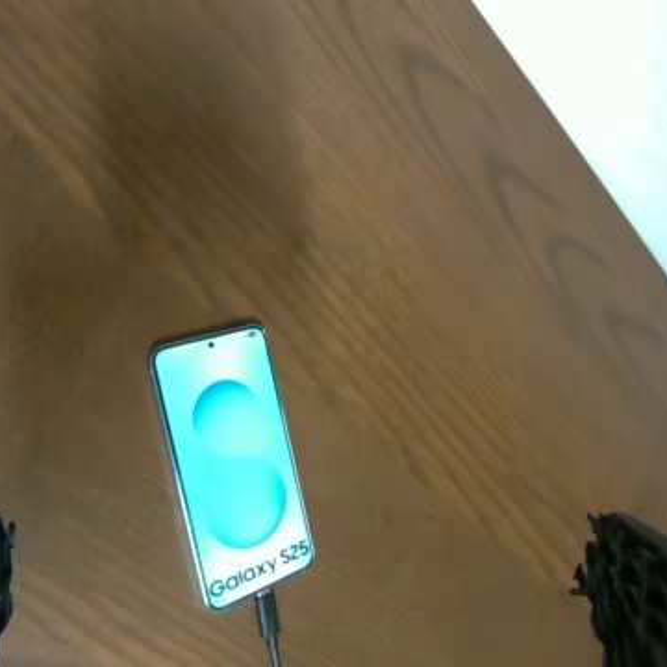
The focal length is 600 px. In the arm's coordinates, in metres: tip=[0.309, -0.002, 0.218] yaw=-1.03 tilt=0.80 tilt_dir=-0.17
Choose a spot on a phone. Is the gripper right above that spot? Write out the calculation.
Phone: at (210, 367)
Where the gripper would land: (20, 451)
Offset right in the picture ≈ 0.093 m
Offset up in the picture ≈ 0.044 m
Picture right, in the arm's axes = (cos(yaw), sin(yaw)) = (cos(-1.03), sin(-1.03)) = (0.515, -0.857)
Picture up, in the arm's axes = (-sin(yaw), cos(yaw)) = (0.857, 0.515)
Move = offset right × picture right + offset up × picture up = 0.093 × (0.515, -0.857) + 0.044 × (0.857, 0.515) = (0.086, -0.057) m
Goal = tip + move = (0.309, -0.002) + (0.086, -0.057) = (0.395, -0.059) m
Length of the move = √(0.086² + (-0.057)²) = 0.103 m
Lined up (within 0.02 m)? 0.103 ≥ 0.02, so no
